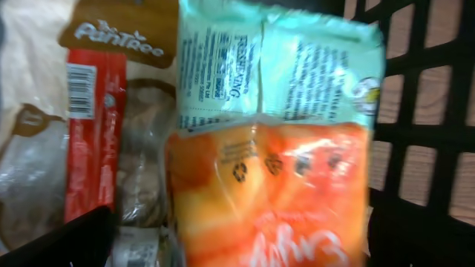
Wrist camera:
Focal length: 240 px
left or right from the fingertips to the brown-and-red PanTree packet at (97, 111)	Left
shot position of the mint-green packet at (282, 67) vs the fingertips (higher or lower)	Higher
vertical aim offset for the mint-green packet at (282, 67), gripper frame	Up 5.7 centimeters
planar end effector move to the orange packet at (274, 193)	Right 1.1 centimeters, up 2.9 centimeters
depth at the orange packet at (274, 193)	6.5 centimeters
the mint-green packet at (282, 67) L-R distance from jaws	Right 1.5 centimeters
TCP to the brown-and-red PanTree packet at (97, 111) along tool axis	6.6 centimeters
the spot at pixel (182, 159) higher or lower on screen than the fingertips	Higher
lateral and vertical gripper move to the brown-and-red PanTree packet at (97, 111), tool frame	Left 8.5 centimeters, up 2.0 centimeters
